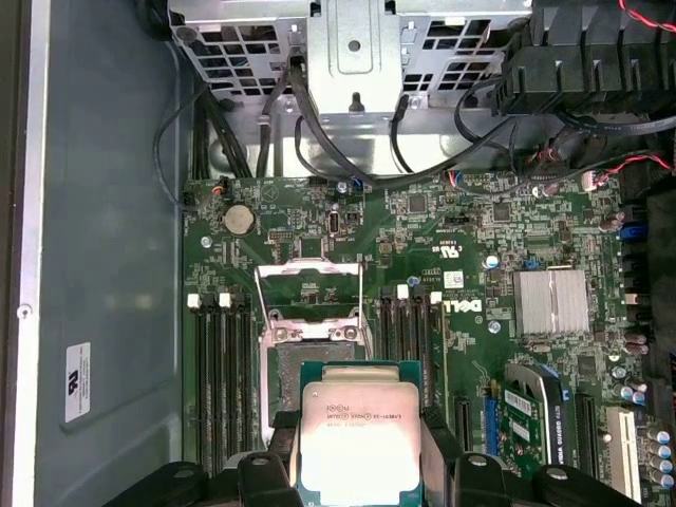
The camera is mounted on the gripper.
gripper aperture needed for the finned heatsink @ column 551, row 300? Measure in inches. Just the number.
1.9
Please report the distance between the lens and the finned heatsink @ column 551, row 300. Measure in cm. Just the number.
27.5
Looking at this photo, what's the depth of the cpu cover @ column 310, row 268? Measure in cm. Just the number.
28.7
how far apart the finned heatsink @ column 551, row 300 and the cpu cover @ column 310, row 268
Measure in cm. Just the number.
16.2
